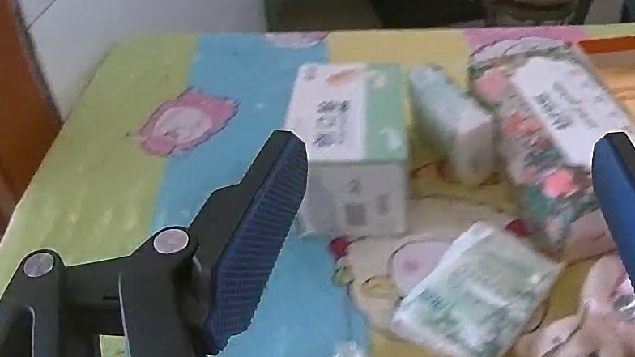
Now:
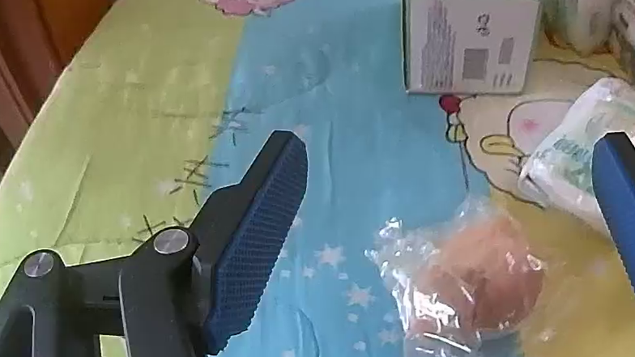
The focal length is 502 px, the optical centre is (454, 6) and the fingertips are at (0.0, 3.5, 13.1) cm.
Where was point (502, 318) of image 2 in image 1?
out of view
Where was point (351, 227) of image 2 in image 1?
out of view
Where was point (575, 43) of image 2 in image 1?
[461, 179]
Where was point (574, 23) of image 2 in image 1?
[457, 163]
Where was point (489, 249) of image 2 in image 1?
out of view
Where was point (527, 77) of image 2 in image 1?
[409, 220]
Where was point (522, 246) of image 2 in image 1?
out of view
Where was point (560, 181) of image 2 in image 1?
[423, 329]
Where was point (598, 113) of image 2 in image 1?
[463, 264]
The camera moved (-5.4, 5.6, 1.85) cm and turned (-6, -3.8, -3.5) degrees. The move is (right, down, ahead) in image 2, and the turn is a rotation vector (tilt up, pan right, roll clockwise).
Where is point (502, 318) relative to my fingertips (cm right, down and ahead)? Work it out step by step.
Match in image 1: out of view, so can't triangulate
Depth by eye ≈ 13.9 cm
Right of the camera ≈ 1.6 cm
Down from the camera ≈ 10.1 cm
Offset = (right, down, depth) − fingertips = (1.6, 10.1, 13.9) − (0.0, 3.5, 13.1) = (1.6, 6.6, 0.8) cm
Would closing now pinch that exact spot? no
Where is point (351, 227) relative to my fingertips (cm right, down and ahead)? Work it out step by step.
Match in image 1: out of view, so can't triangulate
Depth by eye ≈ 19.3 cm
Right of the camera ≈ -4.3 cm
Down from the camera ≈ 9.3 cm
Offset = (right, down, depth) − fingertips = (-4.3, 9.3, 19.3) − (0.0, 3.5, 13.1) = (-4.3, 5.8, 6.2) cm
Would closing now pinch that exact spot? no
